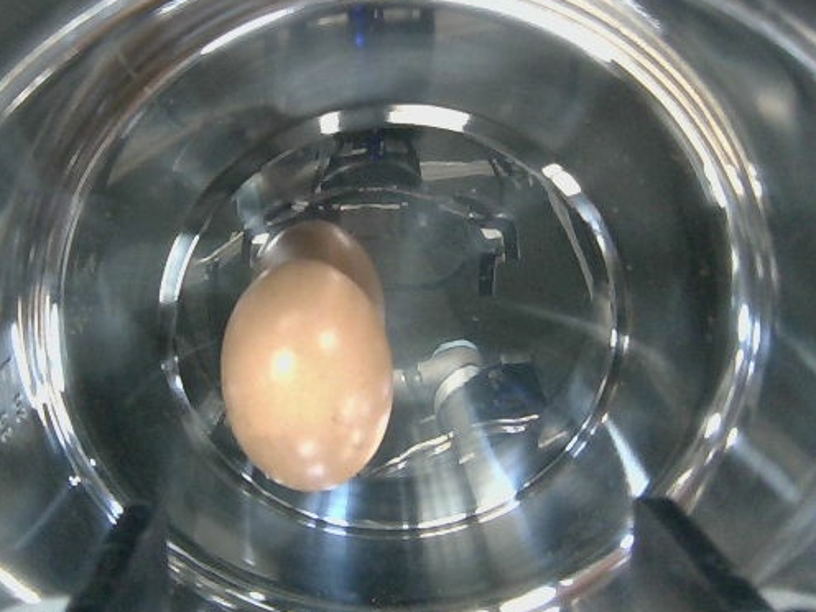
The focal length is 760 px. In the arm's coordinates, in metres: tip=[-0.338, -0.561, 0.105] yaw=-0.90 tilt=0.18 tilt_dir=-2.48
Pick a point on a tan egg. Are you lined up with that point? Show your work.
Tan egg: pixel (306, 364)
Going straight down, the gripper lands at: (385, 441)
Error right in the picture: about -0.019 m
Error up in the picture: about 0.023 m
Picture right, in the arm's axes = (cos(yaw), sin(yaw)) = (cos(-0.90), sin(-0.90)) = (0.622, -0.783)
Picture up, in the arm's axes = (-sin(yaw), cos(yaw)) = (0.783, 0.622)
Move = error right * picture right + error up * picture up = -0.019 * (0.622, -0.783) + 0.023 * (0.783, 0.622) = (0.006, 0.029) m
New position = tip + move = (-0.338, -0.561) + (0.006, 0.029) = (-0.332, -0.532) m
Distance to move = sqrt(0.006^2 + 0.029^2) = 0.030 m
Lined up (within 0.02 m)? 0.030 >= 0.02, so no
